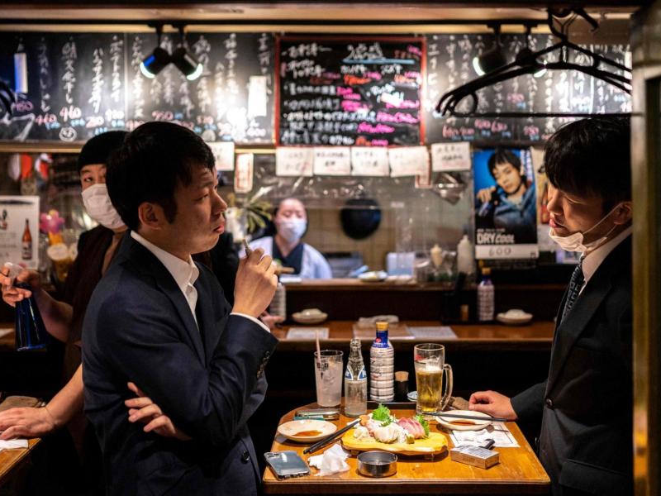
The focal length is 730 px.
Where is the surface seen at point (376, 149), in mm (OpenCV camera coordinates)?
(356, -767, 5645)

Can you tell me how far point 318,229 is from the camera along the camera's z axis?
26.2 feet

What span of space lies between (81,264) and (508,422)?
202 cm

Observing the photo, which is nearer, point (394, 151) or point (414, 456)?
point (414, 456)

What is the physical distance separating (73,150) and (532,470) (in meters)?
4.42

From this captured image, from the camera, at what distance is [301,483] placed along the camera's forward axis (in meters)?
2.26

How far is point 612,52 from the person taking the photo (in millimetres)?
5628

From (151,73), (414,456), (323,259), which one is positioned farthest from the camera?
(323,259)

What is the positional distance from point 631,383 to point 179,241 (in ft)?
4.74

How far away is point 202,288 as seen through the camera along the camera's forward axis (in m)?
2.24

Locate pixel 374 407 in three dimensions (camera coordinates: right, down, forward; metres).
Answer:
(0.19, 0.68, 3.09)

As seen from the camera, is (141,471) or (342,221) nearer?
(141,471)

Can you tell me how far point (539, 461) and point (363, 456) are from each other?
63 centimetres

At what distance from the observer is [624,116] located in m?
2.77

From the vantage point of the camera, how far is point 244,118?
5.61 meters

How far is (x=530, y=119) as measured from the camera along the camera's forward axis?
5.59 m

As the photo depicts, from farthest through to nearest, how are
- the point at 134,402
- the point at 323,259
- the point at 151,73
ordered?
the point at 323,259, the point at 151,73, the point at 134,402

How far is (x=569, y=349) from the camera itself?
2.36 m

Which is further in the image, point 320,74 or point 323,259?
point 323,259

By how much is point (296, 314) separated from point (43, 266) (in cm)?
202

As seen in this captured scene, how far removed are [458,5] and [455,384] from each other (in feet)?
11.4

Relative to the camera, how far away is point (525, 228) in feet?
18.4

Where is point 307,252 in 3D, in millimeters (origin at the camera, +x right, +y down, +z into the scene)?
(-208, 42, 6651)
